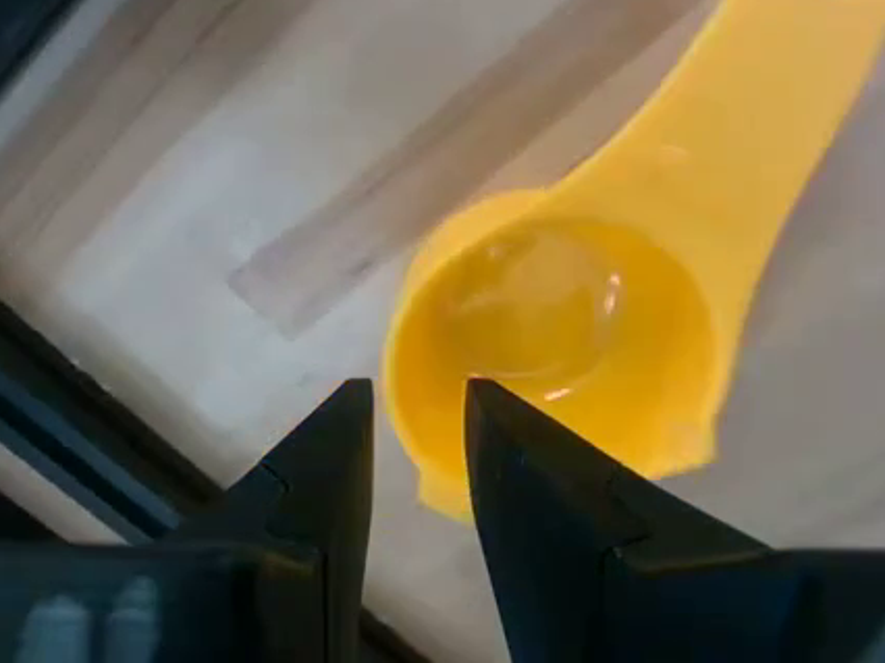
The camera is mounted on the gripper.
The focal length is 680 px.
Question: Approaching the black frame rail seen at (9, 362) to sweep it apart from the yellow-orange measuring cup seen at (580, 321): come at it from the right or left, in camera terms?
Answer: right

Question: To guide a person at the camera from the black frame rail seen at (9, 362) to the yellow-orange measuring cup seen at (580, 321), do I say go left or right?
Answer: right

